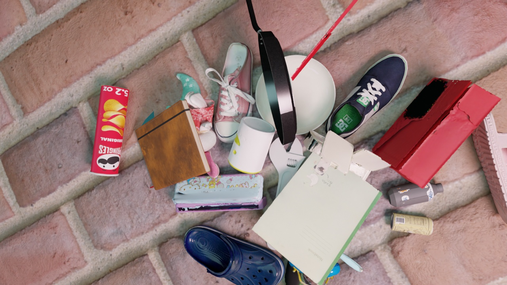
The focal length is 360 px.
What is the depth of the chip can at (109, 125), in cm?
91.7
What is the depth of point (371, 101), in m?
0.749
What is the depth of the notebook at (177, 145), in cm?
84.6
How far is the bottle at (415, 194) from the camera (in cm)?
78.5
